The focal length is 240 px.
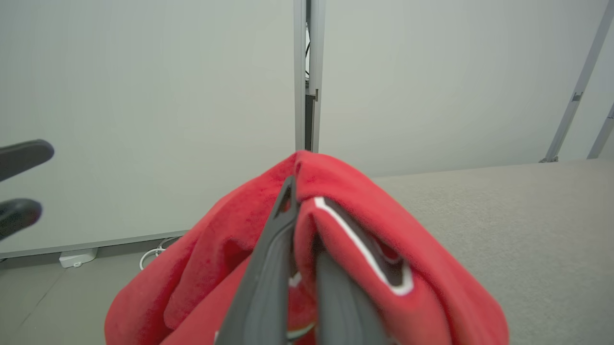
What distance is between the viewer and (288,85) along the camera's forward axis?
643 mm

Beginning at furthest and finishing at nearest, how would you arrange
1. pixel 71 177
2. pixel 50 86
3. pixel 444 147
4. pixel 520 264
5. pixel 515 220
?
1. pixel 444 147
2. pixel 71 177
3. pixel 50 86
4. pixel 515 220
5. pixel 520 264

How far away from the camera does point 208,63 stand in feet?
1.880

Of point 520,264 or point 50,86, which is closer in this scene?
point 520,264

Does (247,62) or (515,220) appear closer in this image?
(515,220)

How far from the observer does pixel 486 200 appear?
0.367 m

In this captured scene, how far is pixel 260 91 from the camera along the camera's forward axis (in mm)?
633

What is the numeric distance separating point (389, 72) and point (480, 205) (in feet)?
1.578

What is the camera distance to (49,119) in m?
0.539

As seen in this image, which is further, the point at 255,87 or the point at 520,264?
the point at 255,87

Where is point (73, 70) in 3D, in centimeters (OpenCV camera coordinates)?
(-52.9, -23.2, 51.1)

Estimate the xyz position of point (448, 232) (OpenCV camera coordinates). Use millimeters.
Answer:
(189, 80, 304)

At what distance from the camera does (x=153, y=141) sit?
0.622 metres

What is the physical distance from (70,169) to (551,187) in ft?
3.569

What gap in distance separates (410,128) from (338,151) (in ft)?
0.863

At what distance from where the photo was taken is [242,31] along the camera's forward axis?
56.1 centimetres

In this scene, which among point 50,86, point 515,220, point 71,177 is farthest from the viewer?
point 71,177

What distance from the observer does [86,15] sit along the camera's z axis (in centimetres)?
47.3

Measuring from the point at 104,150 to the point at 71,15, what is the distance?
12.34 inches

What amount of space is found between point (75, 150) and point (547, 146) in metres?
1.744

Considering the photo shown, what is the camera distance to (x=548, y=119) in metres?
0.925

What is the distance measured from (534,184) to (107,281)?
108.3 cm

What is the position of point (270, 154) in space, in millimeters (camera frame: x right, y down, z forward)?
(-104, -52, 720)
